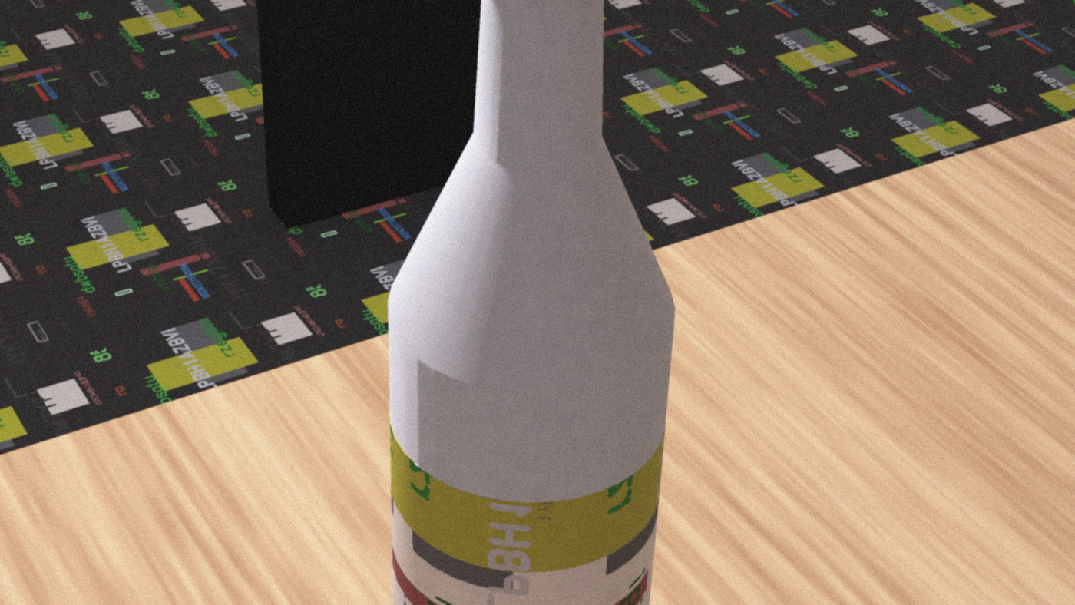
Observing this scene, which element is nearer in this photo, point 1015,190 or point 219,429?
point 219,429

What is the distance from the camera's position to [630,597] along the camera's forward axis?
536 millimetres

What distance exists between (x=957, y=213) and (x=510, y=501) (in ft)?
1.507

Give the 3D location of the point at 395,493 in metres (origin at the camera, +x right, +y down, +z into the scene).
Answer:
(-0.039, 0.053, 0.527)

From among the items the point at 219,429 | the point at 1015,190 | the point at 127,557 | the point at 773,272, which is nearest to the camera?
the point at 127,557

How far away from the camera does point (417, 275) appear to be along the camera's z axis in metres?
0.488

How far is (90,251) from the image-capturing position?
2008 mm

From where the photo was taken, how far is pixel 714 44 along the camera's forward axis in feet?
7.974

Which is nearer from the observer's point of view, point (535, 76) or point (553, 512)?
point (535, 76)

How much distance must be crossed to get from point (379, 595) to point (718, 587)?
121mm

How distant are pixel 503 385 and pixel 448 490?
0.137 feet

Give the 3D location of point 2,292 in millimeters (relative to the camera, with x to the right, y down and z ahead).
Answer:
(-543, -11, 1943)

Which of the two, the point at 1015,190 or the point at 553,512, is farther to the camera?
the point at 1015,190

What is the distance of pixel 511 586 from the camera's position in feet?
1.685

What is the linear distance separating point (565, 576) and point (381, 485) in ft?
0.733

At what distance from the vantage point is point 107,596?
674mm

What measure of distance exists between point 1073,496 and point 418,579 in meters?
0.314

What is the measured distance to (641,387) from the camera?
490 millimetres

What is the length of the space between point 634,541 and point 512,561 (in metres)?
0.037

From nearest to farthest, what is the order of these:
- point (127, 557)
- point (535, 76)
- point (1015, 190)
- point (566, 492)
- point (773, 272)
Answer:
1. point (535, 76)
2. point (566, 492)
3. point (127, 557)
4. point (773, 272)
5. point (1015, 190)

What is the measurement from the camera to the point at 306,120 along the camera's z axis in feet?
6.526

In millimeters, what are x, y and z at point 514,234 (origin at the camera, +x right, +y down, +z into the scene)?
(-6, -17, 467)

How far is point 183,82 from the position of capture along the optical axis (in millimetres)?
2307
